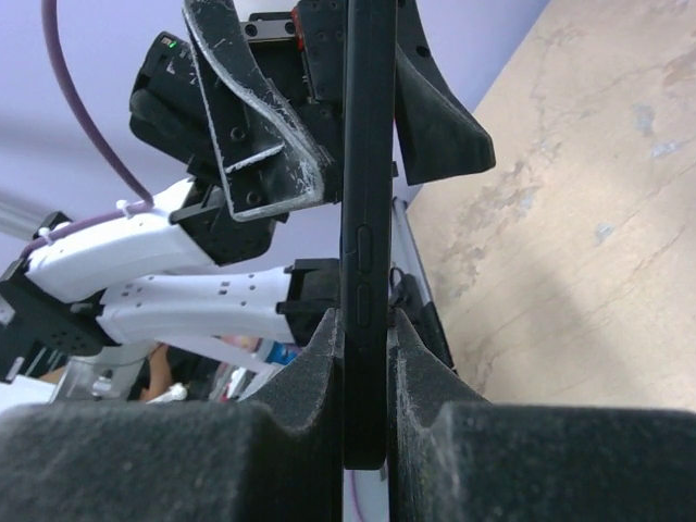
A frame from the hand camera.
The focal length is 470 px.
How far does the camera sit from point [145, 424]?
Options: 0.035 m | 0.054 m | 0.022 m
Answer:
0.035 m
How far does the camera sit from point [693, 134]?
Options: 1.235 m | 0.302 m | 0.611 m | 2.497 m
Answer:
0.302 m
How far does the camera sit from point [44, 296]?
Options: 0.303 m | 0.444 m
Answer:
0.444 m
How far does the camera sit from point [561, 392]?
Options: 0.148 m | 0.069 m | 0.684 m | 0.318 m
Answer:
0.318 m
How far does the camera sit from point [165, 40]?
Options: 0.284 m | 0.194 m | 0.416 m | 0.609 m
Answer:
0.284 m
